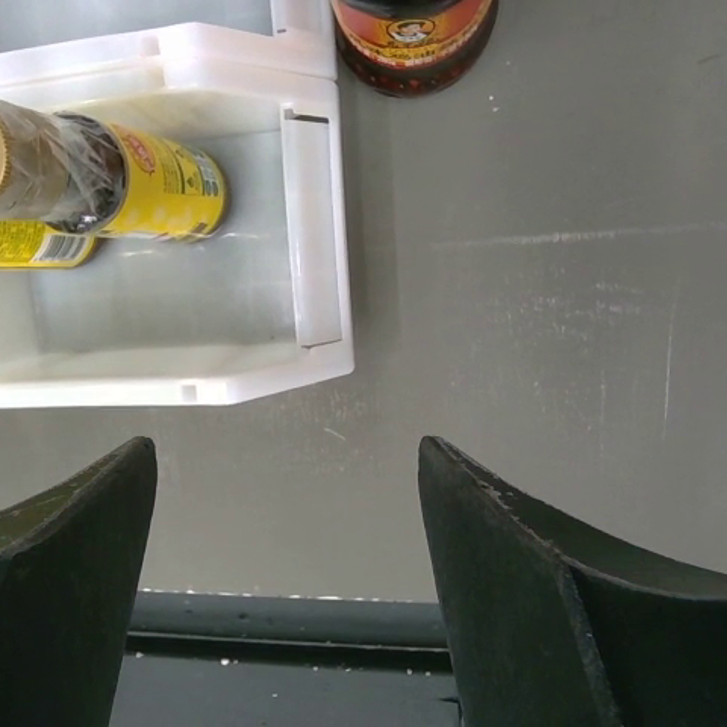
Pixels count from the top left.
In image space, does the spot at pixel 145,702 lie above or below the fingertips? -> The spot at pixel 145,702 appears below the fingertips in the photo.
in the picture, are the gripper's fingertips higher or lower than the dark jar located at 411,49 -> In the picture, the gripper's fingertips appear lower than the dark jar located at 411,49.
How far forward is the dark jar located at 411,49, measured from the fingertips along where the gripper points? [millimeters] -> 134 millimeters forward.
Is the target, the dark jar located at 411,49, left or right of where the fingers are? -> I'm going with right.
